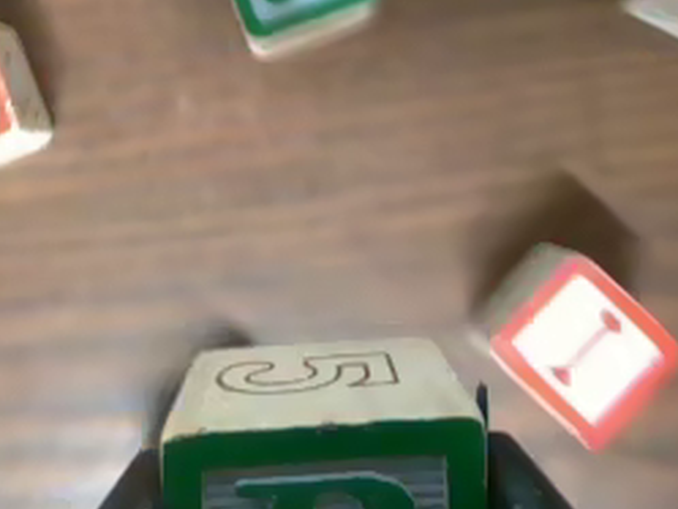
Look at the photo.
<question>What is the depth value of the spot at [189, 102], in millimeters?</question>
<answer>About 220 millimeters.</answer>
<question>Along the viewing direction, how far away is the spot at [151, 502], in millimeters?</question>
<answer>It's roughly 81 millimeters from the lens.</answer>
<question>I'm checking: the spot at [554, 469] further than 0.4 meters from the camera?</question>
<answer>No</answer>
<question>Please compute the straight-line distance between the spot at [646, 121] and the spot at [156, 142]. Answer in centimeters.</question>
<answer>The distance is about 12.5 centimeters.</answer>
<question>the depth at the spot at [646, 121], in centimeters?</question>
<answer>The camera is 22.7 centimeters from the spot at [646, 121].</answer>
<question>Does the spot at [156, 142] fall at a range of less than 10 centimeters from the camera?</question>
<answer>No</answer>
